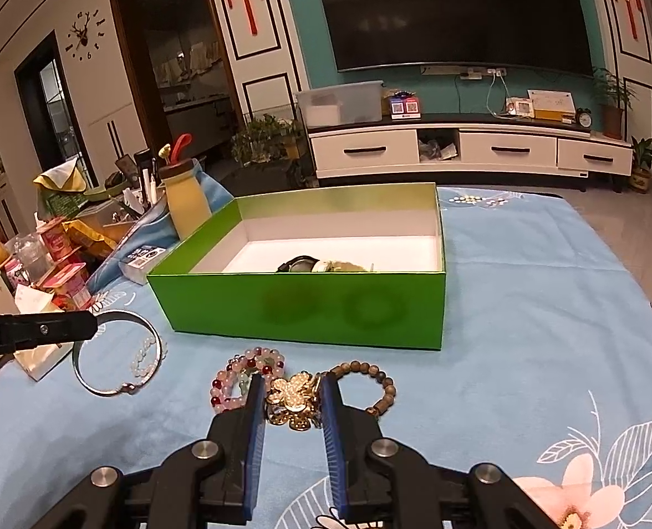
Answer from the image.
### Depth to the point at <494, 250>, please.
384 millimeters

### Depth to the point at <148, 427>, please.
229 millimeters

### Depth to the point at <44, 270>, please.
533 millimeters

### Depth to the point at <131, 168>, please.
613 millimeters

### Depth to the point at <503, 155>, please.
1673 millimeters

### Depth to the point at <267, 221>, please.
478 millimeters

